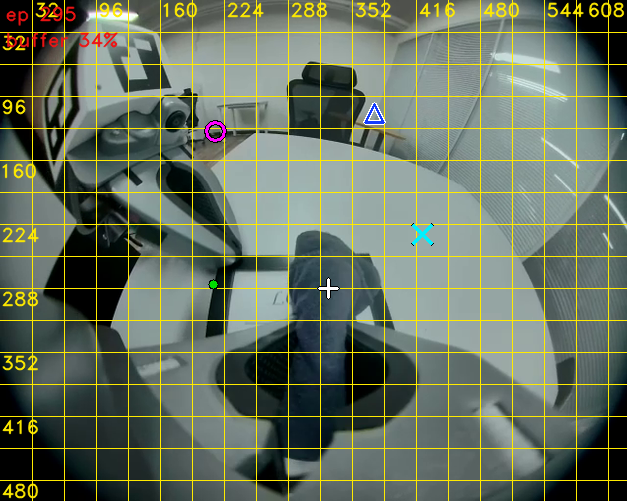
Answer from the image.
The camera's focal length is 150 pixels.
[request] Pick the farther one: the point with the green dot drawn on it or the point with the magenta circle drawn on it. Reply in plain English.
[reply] Of the pair the point with the green dot drawn on it and the point with the magenta circle drawn on it, the one farther out is the point with the magenta circle drawn on it.
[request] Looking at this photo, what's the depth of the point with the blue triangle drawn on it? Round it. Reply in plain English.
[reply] The range from the camera to the point with the blue triangle drawn on it is 236 cm.
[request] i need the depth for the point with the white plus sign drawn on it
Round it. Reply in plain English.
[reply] In camera coordinates, the point with the white plus sign drawn on it has a depth of 9 cm.
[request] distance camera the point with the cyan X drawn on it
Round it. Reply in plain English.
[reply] From the lens, the point with the cyan X drawn on it is about 22 cm away.
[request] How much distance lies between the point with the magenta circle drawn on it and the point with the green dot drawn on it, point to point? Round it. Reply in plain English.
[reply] Taking depth into account, the point with the magenta circle drawn on it and the point with the green dot drawn on it are 454 cm apart.
